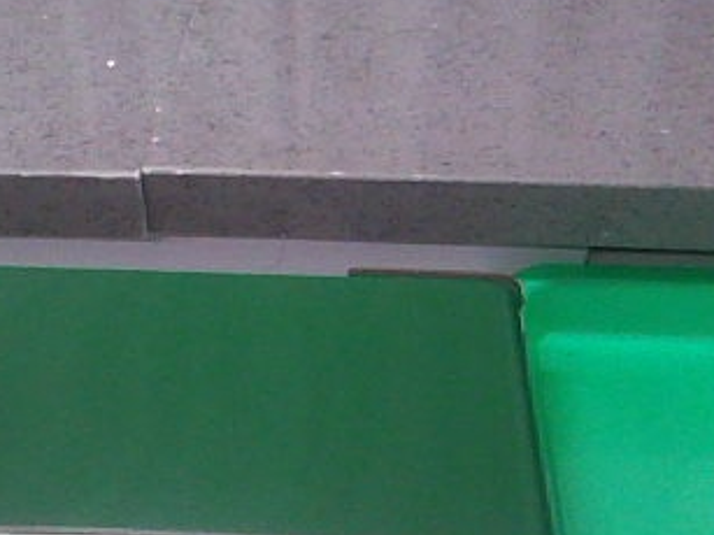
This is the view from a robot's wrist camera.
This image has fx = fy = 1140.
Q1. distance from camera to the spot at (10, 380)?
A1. approximately 471 millimetres

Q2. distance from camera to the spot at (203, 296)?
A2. approximately 515 millimetres

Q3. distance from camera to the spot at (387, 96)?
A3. approximately 613 millimetres

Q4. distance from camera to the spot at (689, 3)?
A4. approximately 709 millimetres

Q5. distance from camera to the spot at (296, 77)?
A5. approximately 628 millimetres

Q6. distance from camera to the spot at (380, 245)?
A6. approximately 577 millimetres

